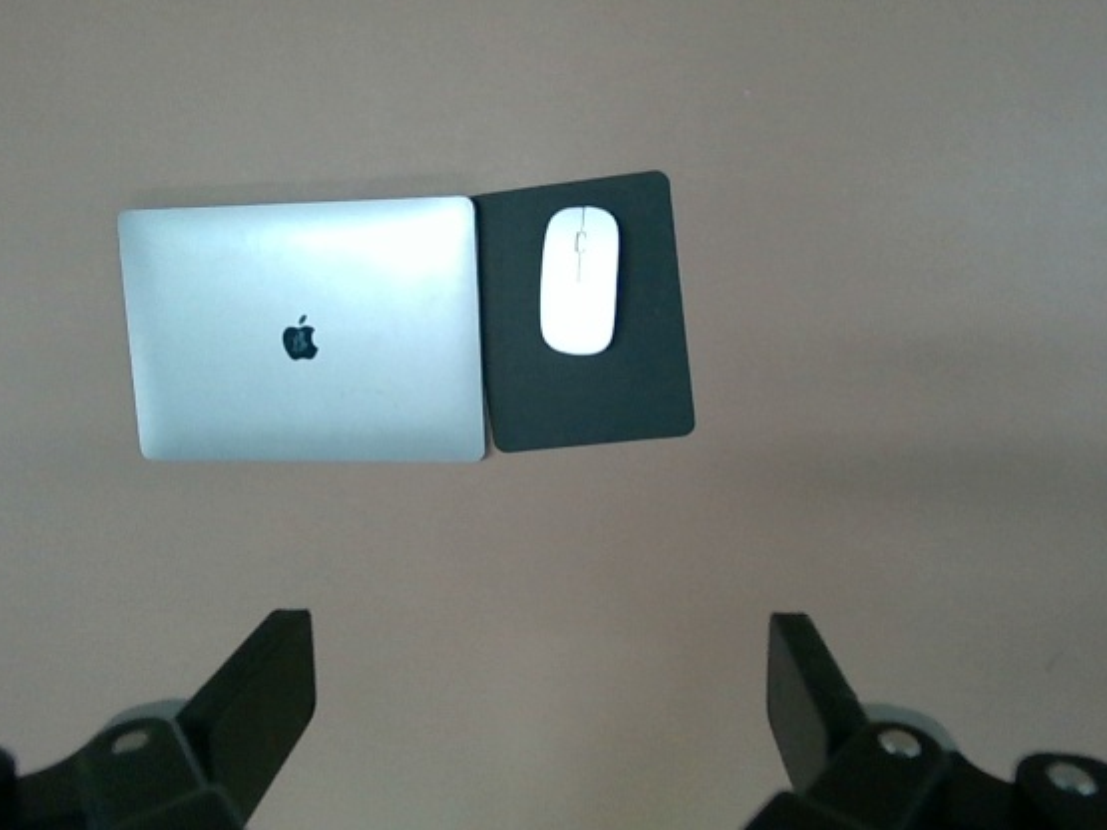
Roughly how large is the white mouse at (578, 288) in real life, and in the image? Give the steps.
Physical size ≈ 11.4 cm
Edges: (576, 354), (582, 207)
Size in pixels = sqrt((582 - 576)^2 + (354 - 207)^2) = 147 px
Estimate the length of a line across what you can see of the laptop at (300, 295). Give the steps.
Physical size ≈ 20.9 cm
Edges: (297, 205), (307, 460)
Size in pixels = sqrt((307 - 297)^2 + (460 - 205)^2) = 255 px
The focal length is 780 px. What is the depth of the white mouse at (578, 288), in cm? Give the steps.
Depth = focal length * physical size / size in pixels = 780 * 11.4 / 147 = 60.5 cm
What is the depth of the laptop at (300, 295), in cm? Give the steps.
Depth = focal length * physical size / size in pixels = 780 * 20.9 / 255 = 63.9 cm
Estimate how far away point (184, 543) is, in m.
0.673
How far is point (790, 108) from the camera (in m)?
0.579
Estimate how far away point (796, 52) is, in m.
0.574
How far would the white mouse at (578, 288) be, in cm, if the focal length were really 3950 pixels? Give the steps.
Depth = focal length * physical size / size in pixels = 3950 * 11.4 / 147 = 306.3 cm
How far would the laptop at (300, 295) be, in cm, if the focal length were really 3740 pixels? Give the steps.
Depth = focal length * physical size / size in pixels = 3740 * 20.9 / 255 = 306.5 cm
